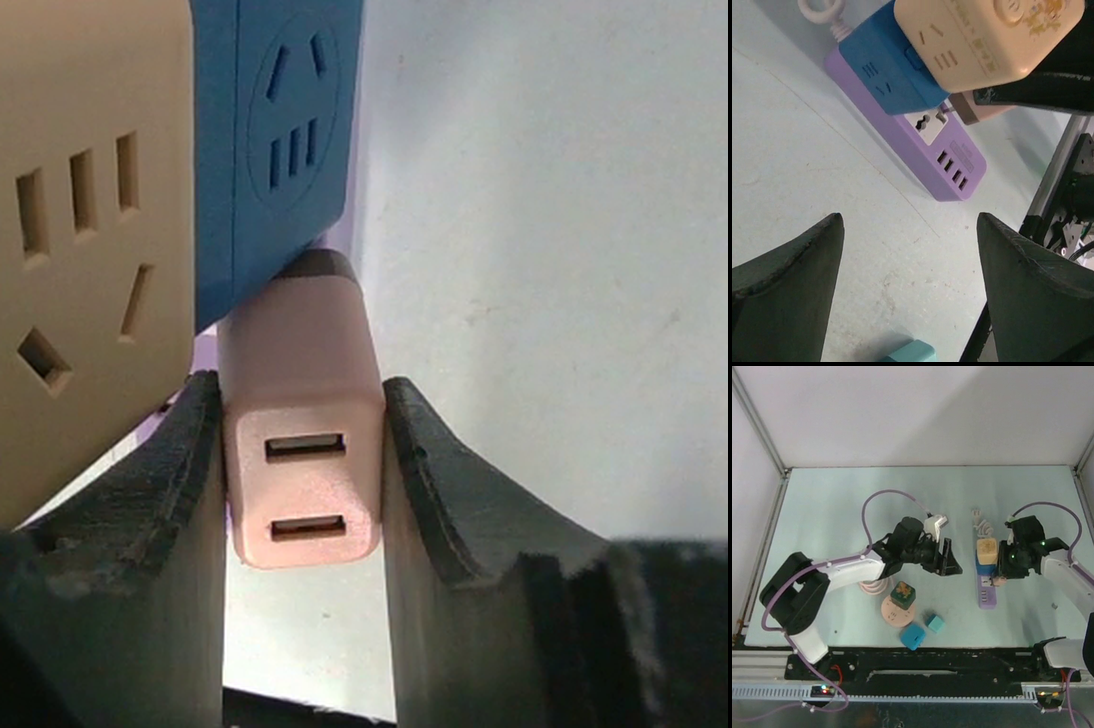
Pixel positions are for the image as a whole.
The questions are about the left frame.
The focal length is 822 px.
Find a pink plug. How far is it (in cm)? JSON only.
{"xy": [305, 413], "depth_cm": 12.1}
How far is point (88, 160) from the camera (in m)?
0.094
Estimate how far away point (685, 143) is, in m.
0.178
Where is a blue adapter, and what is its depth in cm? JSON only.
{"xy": [280, 14], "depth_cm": 13.6}
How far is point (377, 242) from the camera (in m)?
0.206
